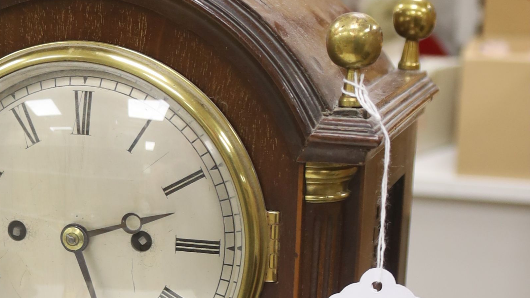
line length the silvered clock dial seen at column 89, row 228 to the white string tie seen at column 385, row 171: 109 mm.
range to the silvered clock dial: 649 mm.
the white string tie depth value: 647 mm.
